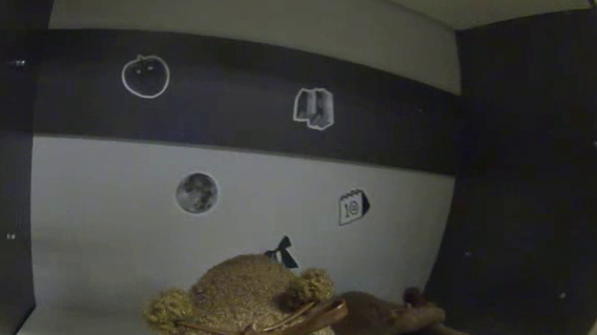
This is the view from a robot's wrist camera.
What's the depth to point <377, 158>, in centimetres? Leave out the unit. 37.6
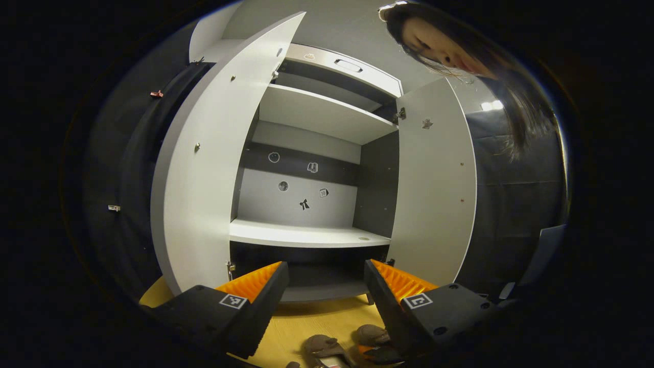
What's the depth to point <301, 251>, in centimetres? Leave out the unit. 62.0
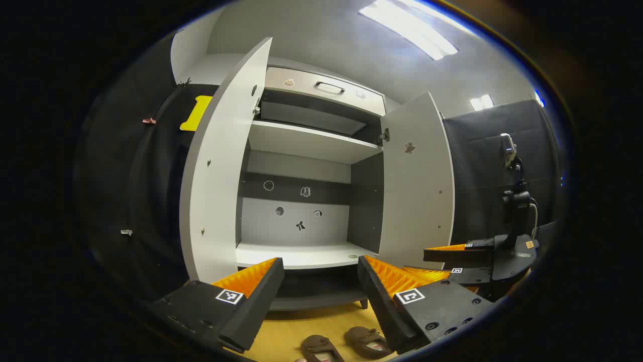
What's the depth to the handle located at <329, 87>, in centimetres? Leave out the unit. 51.6
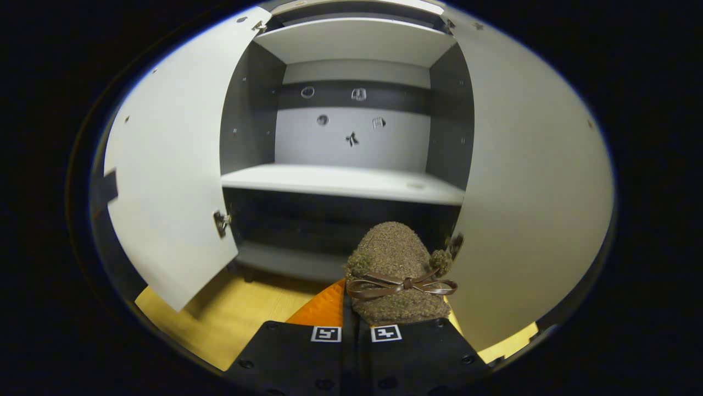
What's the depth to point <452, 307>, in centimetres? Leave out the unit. 21.0
